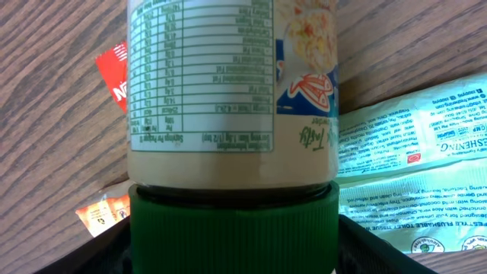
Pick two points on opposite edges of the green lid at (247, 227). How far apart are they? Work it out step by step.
Physical size ≈ 6.0 cm
Edge pixels: (131, 227), (338, 227)
Apparent size = 338 - 131 = 207 px
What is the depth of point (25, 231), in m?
0.183
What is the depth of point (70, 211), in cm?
17.0
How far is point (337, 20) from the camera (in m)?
0.109
